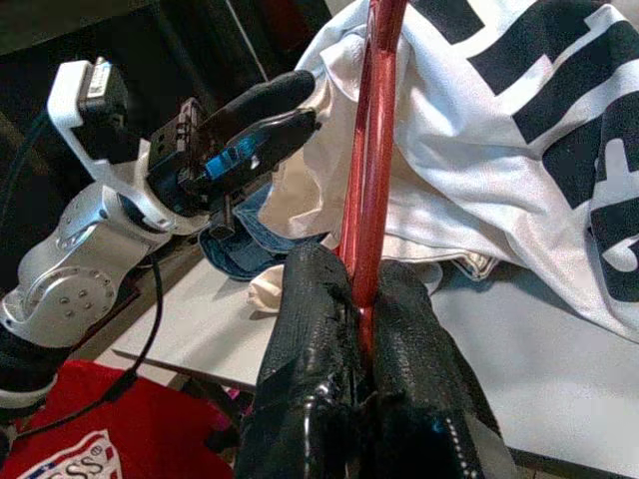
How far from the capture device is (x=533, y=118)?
22.9cm

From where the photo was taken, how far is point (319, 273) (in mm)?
76

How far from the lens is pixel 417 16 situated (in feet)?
0.76

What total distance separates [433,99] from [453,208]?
9.4 centimetres

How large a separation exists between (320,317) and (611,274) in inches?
9.59

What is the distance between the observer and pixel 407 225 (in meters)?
0.31

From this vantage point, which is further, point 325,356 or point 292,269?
point 292,269

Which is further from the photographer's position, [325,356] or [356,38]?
[356,38]

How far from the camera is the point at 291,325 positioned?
0.07 m

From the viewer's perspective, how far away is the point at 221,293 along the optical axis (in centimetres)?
60.6

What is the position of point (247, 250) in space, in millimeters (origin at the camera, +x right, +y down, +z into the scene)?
(-105, 22, 612)

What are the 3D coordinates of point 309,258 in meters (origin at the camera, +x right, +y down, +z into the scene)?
(-0.002, 0.004, 0.080)

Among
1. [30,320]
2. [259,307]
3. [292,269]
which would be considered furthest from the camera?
[259,307]

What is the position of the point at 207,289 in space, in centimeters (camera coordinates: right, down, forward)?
(-17.4, 8.5, 64.6)

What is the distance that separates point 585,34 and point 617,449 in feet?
0.68

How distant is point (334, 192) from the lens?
308 millimetres

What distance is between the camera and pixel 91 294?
0.27 meters

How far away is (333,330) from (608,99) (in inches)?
9.19

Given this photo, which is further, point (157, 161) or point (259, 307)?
point (259, 307)

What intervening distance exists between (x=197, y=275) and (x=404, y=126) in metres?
0.55

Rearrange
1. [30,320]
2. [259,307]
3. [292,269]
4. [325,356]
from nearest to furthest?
1. [325,356]
2. [292,269]
3. [30,320]
4. [259,307]

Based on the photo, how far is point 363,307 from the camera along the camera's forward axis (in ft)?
0.24

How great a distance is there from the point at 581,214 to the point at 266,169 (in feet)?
0.65
